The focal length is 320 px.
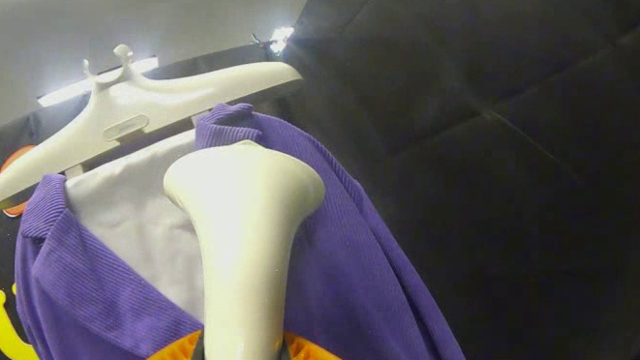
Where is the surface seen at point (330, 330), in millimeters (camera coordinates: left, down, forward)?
(-14, 129, 217)

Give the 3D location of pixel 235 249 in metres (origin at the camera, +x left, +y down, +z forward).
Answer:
(0.033, 0.032, 0.122)

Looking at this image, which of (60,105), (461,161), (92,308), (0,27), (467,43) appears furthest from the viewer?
(0,27)

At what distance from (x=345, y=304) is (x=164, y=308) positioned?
136 mm

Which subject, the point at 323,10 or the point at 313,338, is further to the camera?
the point at 323,10

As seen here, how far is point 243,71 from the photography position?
1.037 ft

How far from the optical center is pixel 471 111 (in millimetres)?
612

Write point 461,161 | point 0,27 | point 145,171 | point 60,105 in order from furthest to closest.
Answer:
point 0,27 > point 60,105 > point 461,161 > point 145,171

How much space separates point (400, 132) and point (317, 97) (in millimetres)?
403

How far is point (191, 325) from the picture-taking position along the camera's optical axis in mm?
193

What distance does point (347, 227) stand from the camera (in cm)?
24.0

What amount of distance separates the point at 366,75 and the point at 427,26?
0.890 ft

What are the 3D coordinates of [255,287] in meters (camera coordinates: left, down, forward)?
(0.024, 0.049, 0.116)

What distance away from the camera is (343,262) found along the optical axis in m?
0.232

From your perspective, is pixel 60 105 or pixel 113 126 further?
pixel 60 105

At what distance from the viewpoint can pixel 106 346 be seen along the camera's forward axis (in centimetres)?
17.5

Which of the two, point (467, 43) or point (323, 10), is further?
point (323, 10)

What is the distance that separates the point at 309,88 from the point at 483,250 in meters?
0.837

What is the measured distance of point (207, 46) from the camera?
2.441 metres

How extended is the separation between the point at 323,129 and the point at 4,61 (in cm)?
219.7

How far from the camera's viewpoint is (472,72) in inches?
22.71

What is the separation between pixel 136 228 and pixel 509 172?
0.642 metres

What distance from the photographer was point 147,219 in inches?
8.87
